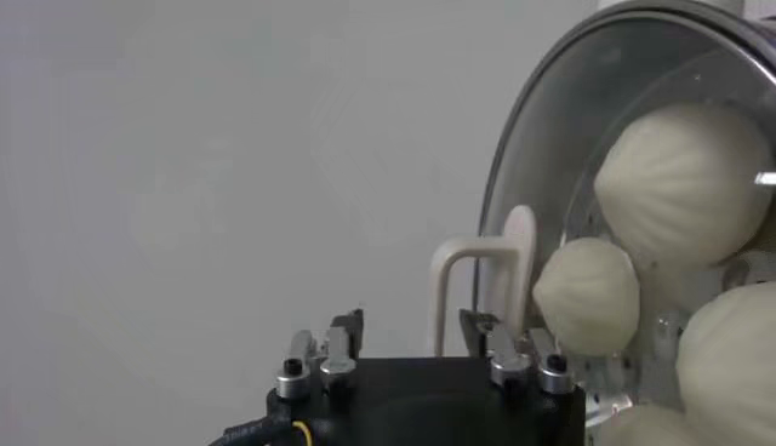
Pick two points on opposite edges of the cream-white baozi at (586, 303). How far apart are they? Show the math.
Physical size ≈ 7.4 cm
Edges: (586, 239), (586, 354)
Apparent size = 354 - 239 = 115 px
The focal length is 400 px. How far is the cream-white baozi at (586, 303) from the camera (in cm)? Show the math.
Depth = focal length × physical size / apparent size = 400 × 7.4 / 115 = 25.7 cm
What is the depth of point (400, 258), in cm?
50.6
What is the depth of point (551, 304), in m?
0.262
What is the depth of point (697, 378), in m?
0.140
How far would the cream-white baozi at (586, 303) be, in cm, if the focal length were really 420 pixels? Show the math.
Depth = focal length × physical size / apparent size = 420 × 7.4 / 115 = 27.0 cm
